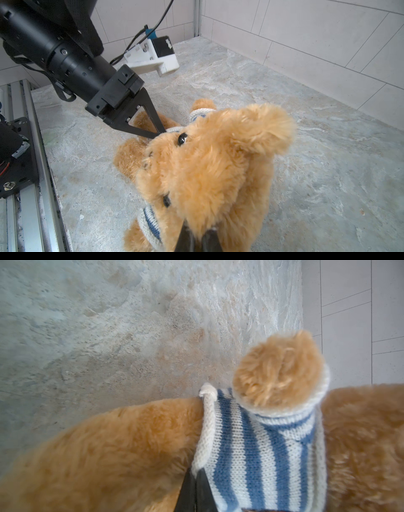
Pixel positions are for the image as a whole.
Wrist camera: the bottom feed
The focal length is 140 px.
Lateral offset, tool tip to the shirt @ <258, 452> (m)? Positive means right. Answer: 0.039
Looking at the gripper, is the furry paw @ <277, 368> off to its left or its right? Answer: right
